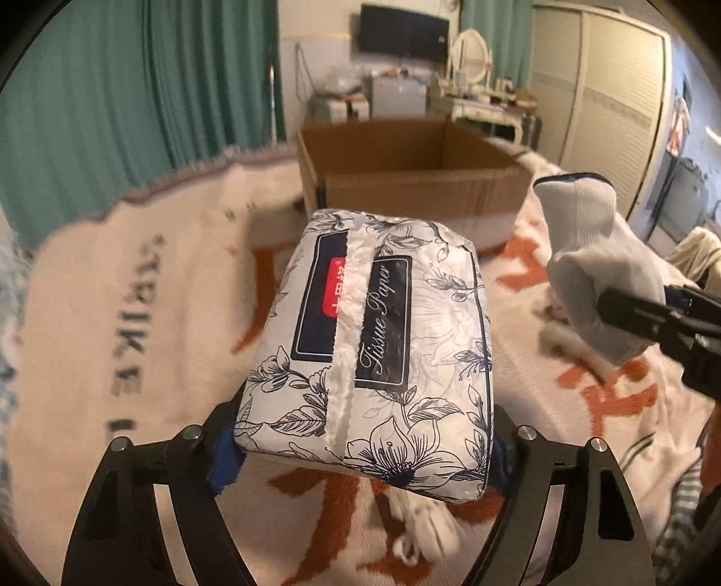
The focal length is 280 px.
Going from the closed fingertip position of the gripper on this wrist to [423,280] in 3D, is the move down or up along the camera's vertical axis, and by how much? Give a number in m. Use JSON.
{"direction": "up", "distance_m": 0.043}

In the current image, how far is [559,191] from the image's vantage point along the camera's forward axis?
0.122m

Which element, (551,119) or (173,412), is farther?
(551,119)

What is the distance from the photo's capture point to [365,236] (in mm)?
105

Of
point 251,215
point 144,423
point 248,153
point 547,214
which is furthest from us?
point 248,153

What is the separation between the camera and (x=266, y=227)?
0.341 meters

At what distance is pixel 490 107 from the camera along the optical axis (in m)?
1.544

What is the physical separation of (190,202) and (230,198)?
7.8cm

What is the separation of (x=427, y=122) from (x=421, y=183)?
21.5 centimetres

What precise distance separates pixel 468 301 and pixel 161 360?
0.902 feet

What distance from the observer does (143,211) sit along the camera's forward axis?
371mm

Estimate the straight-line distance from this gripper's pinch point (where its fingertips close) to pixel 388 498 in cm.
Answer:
9.8

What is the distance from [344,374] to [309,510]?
0.139m

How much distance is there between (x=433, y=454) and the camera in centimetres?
6.2

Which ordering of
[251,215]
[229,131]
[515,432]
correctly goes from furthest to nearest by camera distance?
[229,131], [251,215], [515,432]

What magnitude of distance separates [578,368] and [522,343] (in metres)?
0.066

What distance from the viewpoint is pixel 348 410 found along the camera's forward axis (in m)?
0.069

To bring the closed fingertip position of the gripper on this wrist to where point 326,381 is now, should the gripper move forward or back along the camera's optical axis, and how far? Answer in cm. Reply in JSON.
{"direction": "back", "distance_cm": 5.7}

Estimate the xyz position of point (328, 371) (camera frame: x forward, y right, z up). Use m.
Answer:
(0.075, -0.008, -0.019)

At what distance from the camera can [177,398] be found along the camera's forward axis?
0.655 feet

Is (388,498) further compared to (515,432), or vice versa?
(388,498)

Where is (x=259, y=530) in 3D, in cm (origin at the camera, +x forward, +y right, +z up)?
(13.1, -6.6, -15.3)

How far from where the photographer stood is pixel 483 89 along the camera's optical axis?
1642 millimetres

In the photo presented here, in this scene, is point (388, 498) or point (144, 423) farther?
point (144, 423)

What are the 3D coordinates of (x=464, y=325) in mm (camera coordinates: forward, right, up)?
(86, 35, -8)

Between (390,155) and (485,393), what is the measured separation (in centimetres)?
37.2

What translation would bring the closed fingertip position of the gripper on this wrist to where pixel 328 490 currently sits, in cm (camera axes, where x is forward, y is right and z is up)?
(2.4, -1.9, -9.1)
